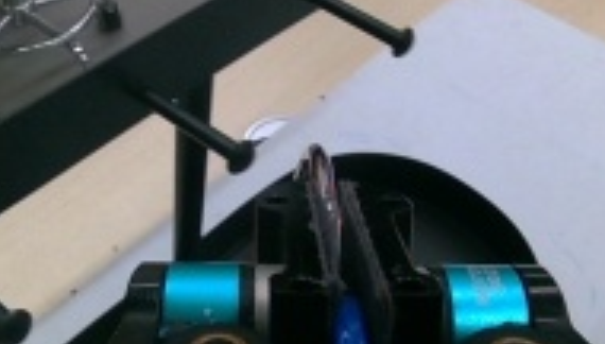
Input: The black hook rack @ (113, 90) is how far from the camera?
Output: In this image, the depth of the black hook rack @ (113, 90) is roughly 6.9 in.
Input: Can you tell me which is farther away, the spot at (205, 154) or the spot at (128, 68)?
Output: As for the spot at (205, 154) and the spot at (128, 68), the farther away is the spot at (205, 154).
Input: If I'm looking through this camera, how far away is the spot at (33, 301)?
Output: The z-distance from the camera to the spot at (33, 301) is 13.9 in.
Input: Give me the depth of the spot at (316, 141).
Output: The picture puts the spot at (316, 141) at a depth of 16.8 in.
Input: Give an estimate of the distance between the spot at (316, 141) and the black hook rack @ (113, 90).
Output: The segment joining the spot at (316, 141) and the black hook rack @ (113, 90) has a length of 10.1 in.
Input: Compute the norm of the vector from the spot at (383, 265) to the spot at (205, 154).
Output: The vector from the spot at (383, 265) to the spot at (205, 154) has a length of 6.6 in.
